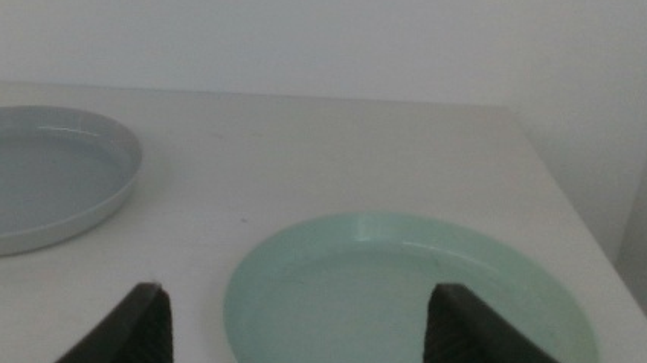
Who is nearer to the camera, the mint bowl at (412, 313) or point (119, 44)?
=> mint bowl at (412, 313)
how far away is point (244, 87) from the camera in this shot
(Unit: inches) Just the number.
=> 25.2
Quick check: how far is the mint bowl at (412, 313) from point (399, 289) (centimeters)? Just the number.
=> 2.0
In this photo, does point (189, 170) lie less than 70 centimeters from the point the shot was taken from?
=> Yes.
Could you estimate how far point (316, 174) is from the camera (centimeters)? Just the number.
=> 51.7
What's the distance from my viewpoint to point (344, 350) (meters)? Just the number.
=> 0.353
